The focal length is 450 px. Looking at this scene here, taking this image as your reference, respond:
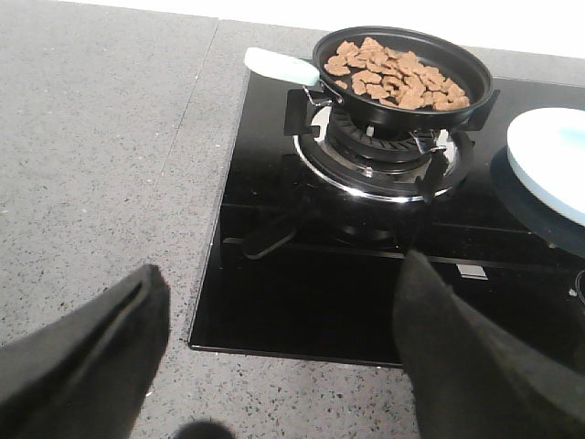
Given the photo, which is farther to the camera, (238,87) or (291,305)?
(238,87)

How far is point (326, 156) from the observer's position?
16.76 inches

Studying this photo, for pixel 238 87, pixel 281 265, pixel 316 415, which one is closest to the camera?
pixel 316 415

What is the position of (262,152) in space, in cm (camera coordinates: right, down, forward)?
(-3.1, -4.7, 44.9)

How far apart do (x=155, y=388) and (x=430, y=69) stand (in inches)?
14.71

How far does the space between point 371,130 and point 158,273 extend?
1.117 ft

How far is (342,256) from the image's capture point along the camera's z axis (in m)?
0.36

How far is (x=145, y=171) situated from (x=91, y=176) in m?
0.05

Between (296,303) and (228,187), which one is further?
(228,187)

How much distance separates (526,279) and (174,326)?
0.900 ft

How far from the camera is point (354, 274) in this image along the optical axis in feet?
1.15

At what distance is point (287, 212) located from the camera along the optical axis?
39.0 cm

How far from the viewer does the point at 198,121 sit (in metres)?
0.48

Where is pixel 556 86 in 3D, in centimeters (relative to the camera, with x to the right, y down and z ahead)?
(35.5, -15.2, 61.1)

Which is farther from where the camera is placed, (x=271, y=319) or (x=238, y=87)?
(x=238, y=87)

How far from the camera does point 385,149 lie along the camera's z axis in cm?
40.9

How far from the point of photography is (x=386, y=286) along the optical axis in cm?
34.3

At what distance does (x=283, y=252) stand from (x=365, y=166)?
0.12 metres

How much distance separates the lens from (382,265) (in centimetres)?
35.7

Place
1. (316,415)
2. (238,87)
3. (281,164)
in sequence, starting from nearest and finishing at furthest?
(316,415) → (281,164) → (238,87)

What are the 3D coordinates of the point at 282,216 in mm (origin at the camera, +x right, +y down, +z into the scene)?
(-9, 15, 387)

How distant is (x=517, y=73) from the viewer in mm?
631

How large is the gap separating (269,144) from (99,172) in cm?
16.2
